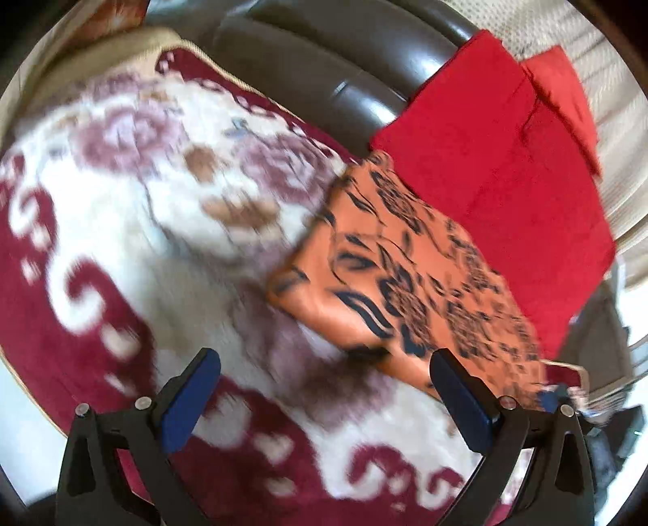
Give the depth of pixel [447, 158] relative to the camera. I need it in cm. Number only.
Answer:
36.2
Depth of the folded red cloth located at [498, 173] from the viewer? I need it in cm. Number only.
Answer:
37.0
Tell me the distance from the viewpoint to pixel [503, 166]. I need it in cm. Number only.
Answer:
36.4
